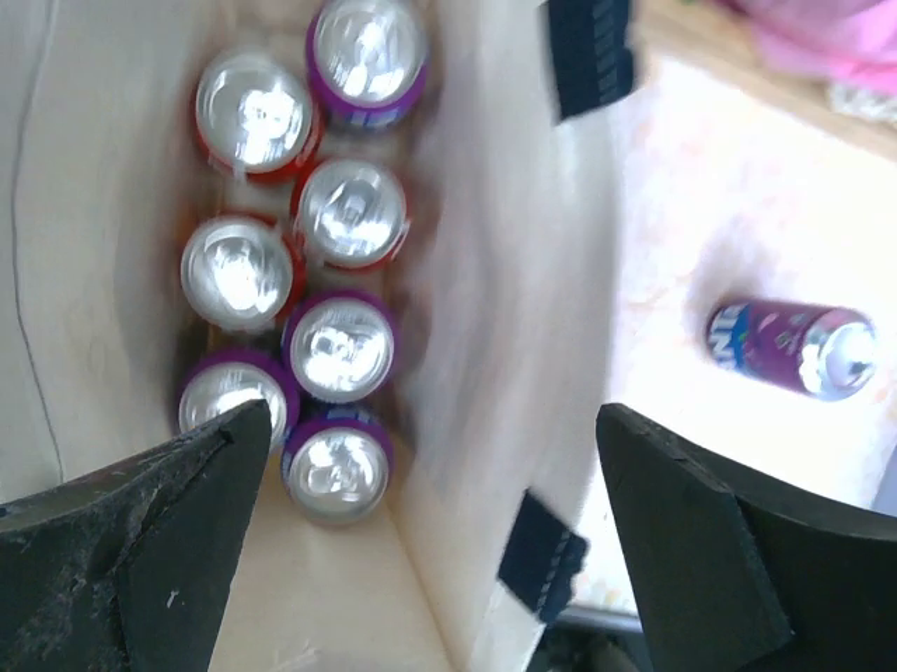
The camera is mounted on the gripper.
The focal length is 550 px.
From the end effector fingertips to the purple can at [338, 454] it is 0.169 m.
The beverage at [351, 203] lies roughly 0.164 m from the fingertips.
